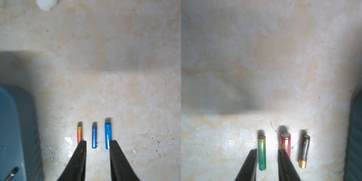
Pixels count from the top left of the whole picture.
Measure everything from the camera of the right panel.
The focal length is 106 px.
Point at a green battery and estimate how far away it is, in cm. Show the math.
Position in the image: (262, 153)
Endpoints: (261, 135), (262, 170)
Apparent span = sqrt((262 - 261)^2 + (170 - 135)^2) = 35 px
Real span: about 4.4 cm
Distance from the camera = focal length * real span / apparent span = 106 * 4.4 / 35 = 13.3 cm
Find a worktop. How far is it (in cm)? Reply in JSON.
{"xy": [205, 78], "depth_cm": 11.9}
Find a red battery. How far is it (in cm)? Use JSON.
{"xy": [286, 141], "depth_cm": 12.8}
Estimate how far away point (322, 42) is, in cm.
12.7
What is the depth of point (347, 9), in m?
0.12
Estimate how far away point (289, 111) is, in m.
0.14
